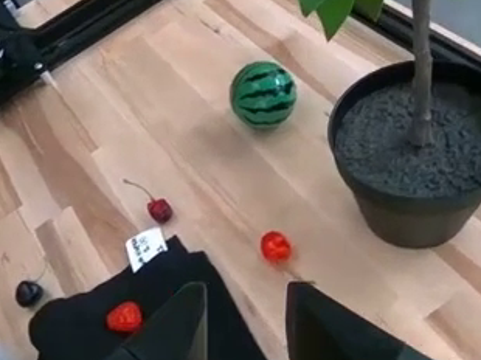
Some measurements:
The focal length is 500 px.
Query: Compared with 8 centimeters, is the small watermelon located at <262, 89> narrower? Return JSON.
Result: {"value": true}
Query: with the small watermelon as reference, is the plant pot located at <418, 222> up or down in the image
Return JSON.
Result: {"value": "down"}
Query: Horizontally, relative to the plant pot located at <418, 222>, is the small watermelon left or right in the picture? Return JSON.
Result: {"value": "left"}
